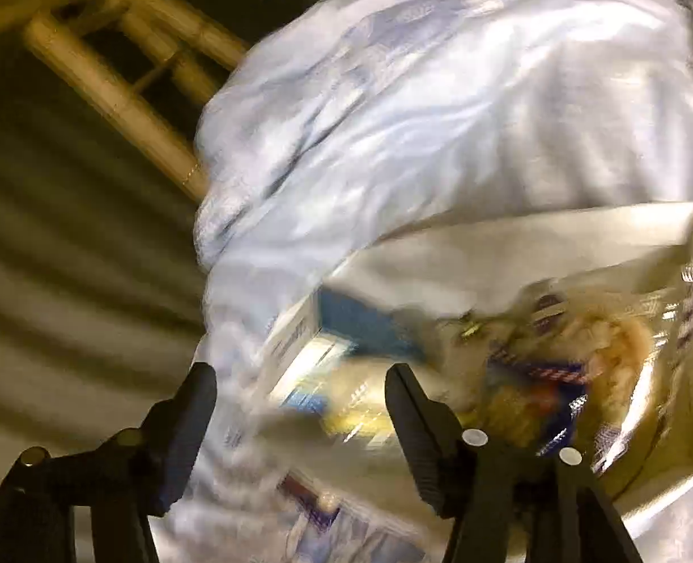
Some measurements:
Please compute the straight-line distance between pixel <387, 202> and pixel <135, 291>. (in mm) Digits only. 1160
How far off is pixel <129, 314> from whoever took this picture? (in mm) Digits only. 1092
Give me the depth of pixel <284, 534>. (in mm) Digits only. 247
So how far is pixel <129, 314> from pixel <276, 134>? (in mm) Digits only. 1006
